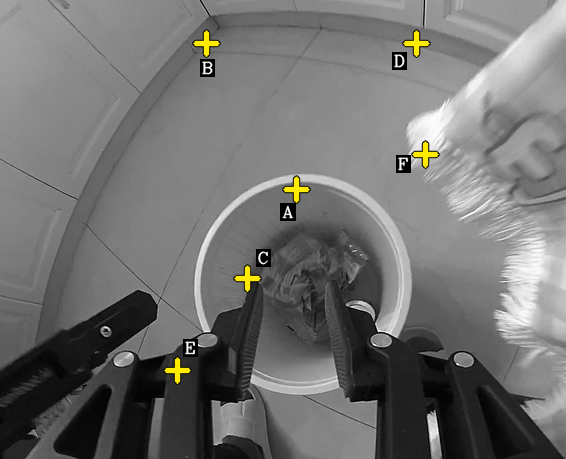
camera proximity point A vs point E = point E
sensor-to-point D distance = 607 mm
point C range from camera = 416 mm
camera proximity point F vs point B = point F
